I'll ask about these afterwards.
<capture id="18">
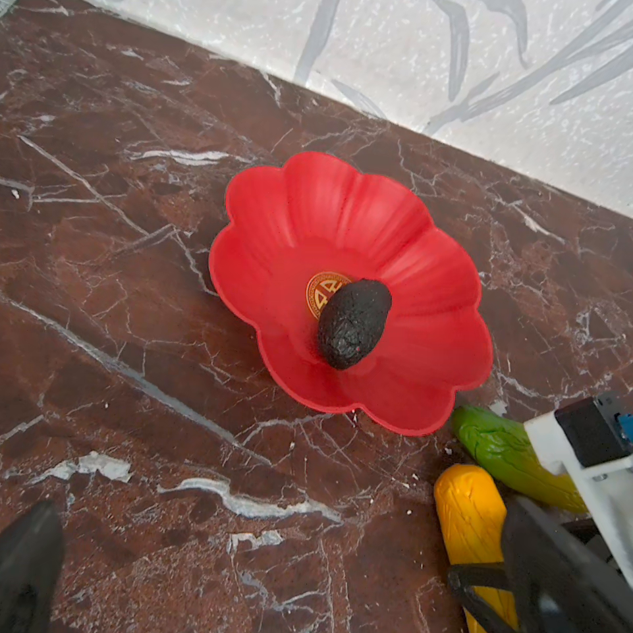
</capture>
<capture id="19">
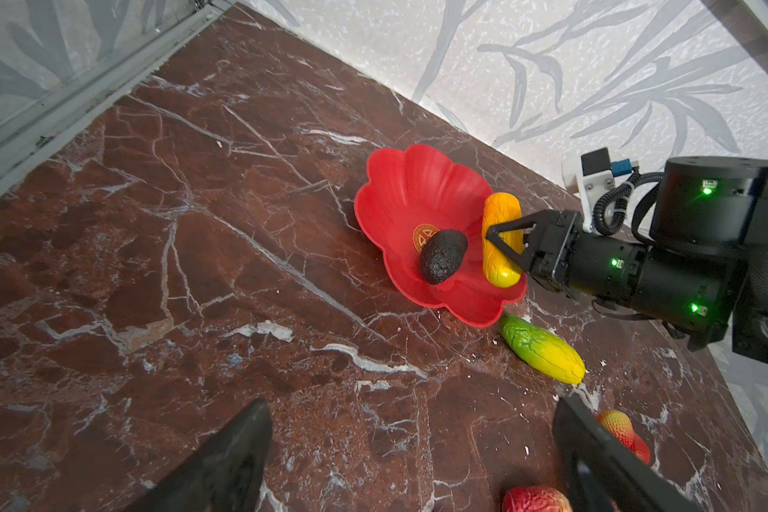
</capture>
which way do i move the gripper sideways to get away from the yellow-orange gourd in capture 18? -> Left
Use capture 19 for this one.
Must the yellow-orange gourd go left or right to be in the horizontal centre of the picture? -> Left
